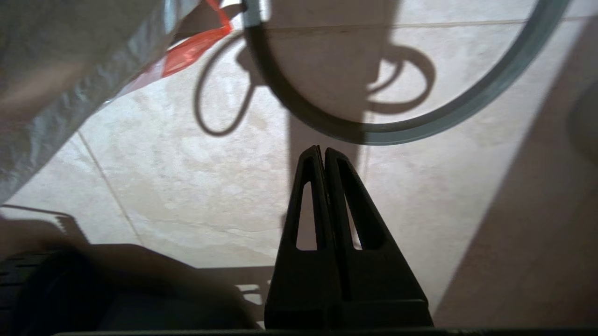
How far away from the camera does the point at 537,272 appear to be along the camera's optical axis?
0.502m

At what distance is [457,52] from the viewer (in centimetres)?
27.5

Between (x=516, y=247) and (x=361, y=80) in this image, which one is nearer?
(x=361, y=80)

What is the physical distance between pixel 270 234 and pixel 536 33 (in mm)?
368

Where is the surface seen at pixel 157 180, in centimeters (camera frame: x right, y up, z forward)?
(-17.0, -1.4, 35.7)

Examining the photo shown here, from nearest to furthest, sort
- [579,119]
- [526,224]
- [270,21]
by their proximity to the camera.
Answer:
1. [270,21]
2. [579,119]
3. [526,224]

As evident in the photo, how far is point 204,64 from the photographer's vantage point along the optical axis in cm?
28.2

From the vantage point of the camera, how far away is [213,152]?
33.9 centimetres

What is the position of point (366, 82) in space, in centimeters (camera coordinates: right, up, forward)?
(6.4, 8.4, 29.0)

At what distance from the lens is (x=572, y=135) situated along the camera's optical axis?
338 mm

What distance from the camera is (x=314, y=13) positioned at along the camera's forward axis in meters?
0.250

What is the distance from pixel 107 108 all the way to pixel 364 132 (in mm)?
264

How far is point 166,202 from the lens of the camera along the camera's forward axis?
380 millimetres

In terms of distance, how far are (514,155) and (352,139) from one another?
0.207m

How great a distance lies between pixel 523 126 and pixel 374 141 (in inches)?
6.83

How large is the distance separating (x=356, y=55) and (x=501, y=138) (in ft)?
0.670

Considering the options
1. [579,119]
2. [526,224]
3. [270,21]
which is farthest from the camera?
[526,224]

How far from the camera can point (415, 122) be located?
32.0 centimetres

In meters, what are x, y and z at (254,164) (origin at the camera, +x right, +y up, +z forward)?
(-0.053, 0.006, 0.351)

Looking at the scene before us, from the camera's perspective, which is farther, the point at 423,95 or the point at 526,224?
the point at 526,224

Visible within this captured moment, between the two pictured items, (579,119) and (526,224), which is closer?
(579,119)

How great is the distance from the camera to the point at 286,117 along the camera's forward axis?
31.4cm

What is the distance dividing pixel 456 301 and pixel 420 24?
50.4cm
